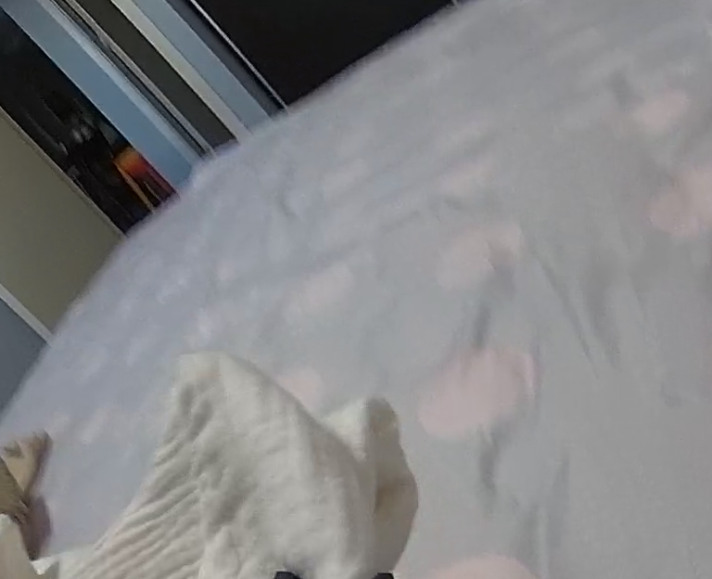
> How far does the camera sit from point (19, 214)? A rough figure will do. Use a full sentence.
The depth of point (19, 214) is 2328 mm.
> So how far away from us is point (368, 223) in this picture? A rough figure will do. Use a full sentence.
The picture puts point (368, 223) at a depth of 679 mm.
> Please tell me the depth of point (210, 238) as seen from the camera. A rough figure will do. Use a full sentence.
Point (210, 238) lies at roughly 1075 mm from the camera.
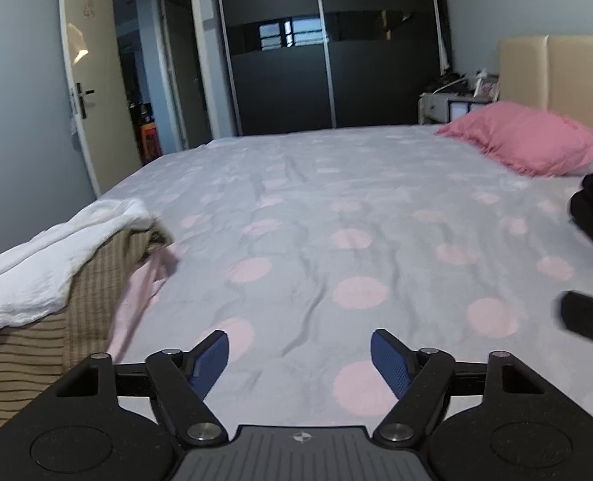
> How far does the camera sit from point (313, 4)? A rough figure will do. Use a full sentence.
The depth of point (313, 4) is 1900 mm.
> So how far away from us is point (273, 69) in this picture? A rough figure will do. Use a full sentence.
The picture puts point (273, 69) at a depth of 2157 mm.
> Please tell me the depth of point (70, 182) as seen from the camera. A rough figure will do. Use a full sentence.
Point (70, 182) lies at roughly 1615 mm from the camera.
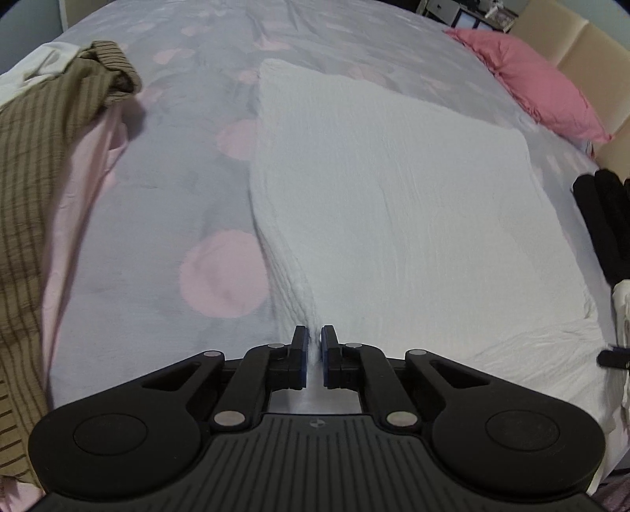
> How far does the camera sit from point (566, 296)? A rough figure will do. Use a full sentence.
The depth of point (566, 296) is 292 mm.
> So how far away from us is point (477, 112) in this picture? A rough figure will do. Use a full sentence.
The picture puts point (477, 112) at a depth of 463 mm.
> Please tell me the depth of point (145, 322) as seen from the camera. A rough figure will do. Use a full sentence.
Point (145, 322) lies at roughly 185 mm from the camera.
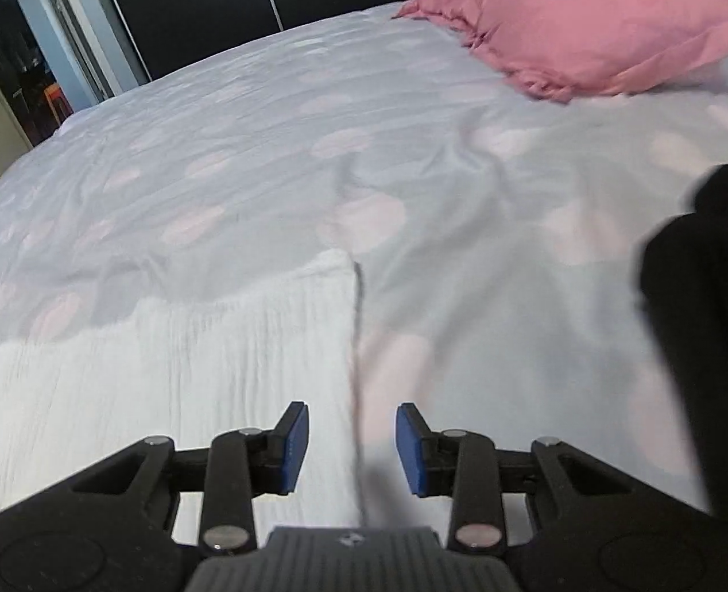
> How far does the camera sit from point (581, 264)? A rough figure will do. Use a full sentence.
The depth of point (581, 264) is 251 mm.
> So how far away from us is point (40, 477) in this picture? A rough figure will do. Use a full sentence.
The picture puts point (40, 477) at a depth of 226 mm.
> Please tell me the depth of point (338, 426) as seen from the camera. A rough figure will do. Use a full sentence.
Point (338, 426) lies at roughly 216 mm from the camera.
